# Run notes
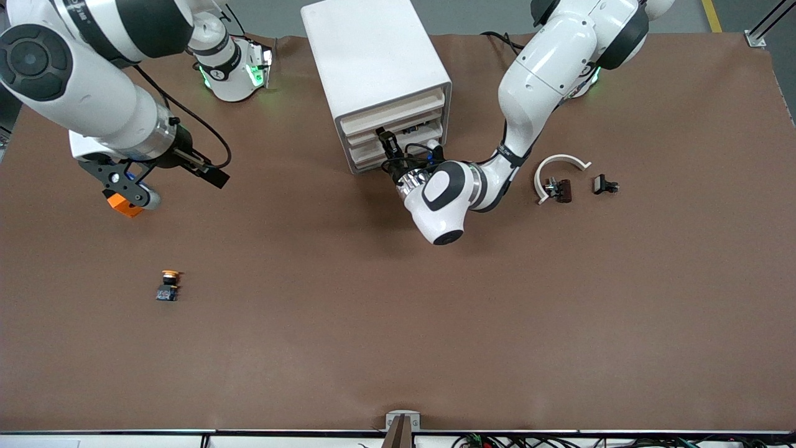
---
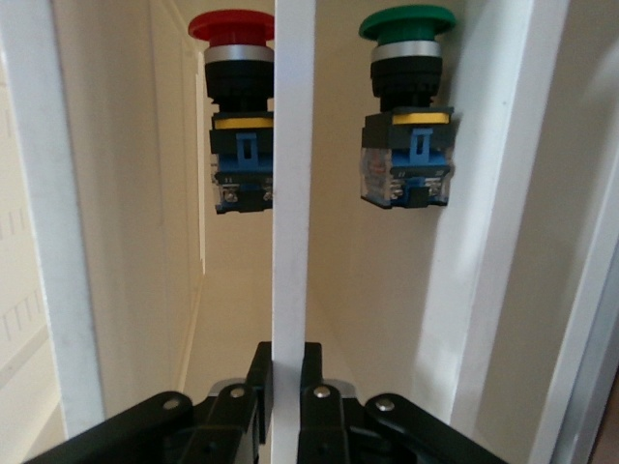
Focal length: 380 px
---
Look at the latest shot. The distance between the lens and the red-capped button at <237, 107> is 15.1 centimetres.
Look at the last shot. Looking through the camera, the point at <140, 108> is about 15.2 centimetres away.
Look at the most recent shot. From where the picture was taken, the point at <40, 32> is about 8.5 centimetres away.
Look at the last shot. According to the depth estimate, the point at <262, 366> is 13.8 centimetres from the camera.
